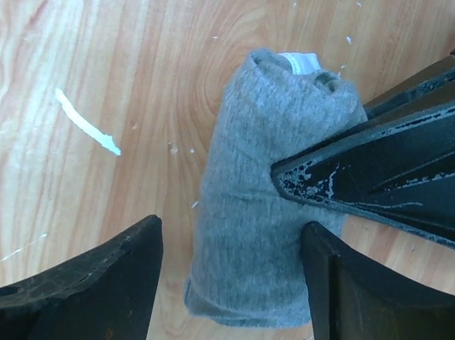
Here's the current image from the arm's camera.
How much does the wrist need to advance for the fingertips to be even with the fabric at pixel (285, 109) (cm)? Approximately 1.5 cm.
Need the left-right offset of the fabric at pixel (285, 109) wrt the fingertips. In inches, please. Right 0.8 in.
